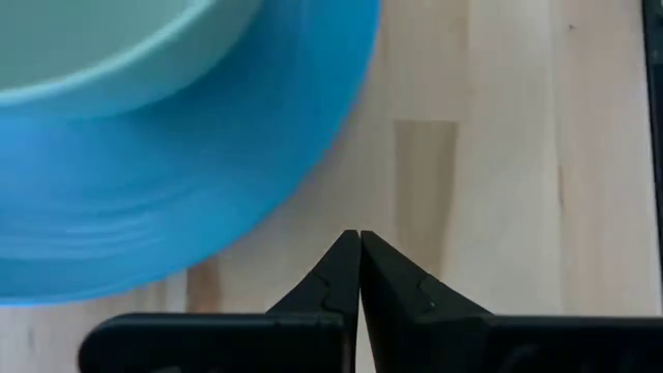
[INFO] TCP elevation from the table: 4 cm
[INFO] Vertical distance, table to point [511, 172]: 0 cm
